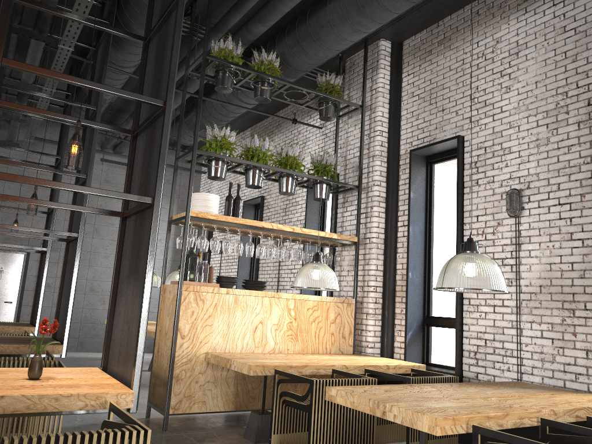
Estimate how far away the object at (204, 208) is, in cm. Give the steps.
Edges: (190, 208), (218, 208)
Real size ≈ 32.1 cm
Size in pixels = 218 - 190 = 28 px
Focal length ≈ 510 px
Depth = focal length · real size / size in pixels = 510 · 32.1 / 28 = 584.7 cm
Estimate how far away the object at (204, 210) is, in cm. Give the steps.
Edges: (191, 210), (218, 211)
Real size ≈ 30.6 cm
Size in pixels = √((218 - 191)² + (211 - 210)²) = 27 px
Depth = focal length · real size / size in pixels = 510 · 30.6 / 27 = 578.0 cm
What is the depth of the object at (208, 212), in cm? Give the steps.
Edges: (191, 210), (218, 213)
Real size ≈ 30.8 cm
Size in pixels = √((218 - 191)² + (213 - 210)²) = 27 px
Depth = focal length · real size / size in pixels = 510 · 30.8 / 27 = 581.8 cm
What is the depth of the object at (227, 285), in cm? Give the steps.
Edges: (219, 285), (236, 285)
Real size ≈ 19.2 cm
Size in pixels = 236 - 219 = 17 px
Depth = focal length · real size / size in pixels = 510 · 19.2 / 17 = 576.0 cm
